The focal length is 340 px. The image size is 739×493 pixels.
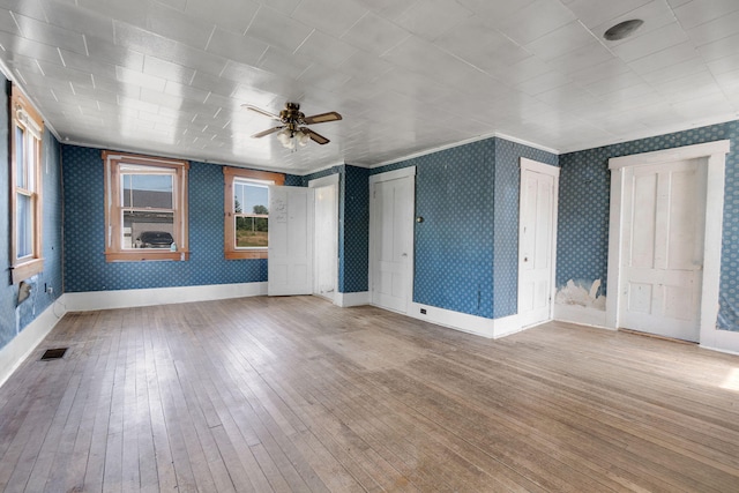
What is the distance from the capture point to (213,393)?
277 centimetres

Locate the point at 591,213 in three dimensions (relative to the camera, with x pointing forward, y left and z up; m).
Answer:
(5.00, -3.26, 0.49)

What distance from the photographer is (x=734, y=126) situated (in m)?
3.82

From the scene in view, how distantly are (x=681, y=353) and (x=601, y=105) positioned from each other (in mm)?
2900

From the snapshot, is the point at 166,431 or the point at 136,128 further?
the point at 136,128

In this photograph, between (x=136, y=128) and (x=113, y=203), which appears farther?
(x=113, y=203)

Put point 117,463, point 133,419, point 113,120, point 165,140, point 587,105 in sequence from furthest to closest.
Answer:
1. point 165,140
2. point 113,120
3. point 587,105
4. point 133,419
5. point 117,463

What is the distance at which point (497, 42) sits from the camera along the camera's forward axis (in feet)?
7.75

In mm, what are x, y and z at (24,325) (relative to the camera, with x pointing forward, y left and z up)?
(3537, 3571, -814)

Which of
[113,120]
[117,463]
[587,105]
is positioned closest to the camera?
[117,463]

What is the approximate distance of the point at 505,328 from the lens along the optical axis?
4.56 metres

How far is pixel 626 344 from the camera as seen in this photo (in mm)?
4168

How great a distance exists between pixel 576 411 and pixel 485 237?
2.39 metres

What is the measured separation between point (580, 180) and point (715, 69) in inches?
97.2

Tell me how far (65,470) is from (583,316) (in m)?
5.81

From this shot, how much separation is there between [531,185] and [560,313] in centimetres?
207

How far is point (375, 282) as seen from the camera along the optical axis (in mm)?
6414

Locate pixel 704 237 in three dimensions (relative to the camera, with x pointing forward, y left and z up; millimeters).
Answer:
(4016, -3946, 109)

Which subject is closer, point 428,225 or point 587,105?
point 587,105

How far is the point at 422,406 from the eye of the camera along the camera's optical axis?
8.52 feet

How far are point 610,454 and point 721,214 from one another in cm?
355

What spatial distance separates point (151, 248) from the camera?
19.9 ft

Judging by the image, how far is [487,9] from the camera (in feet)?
6.66
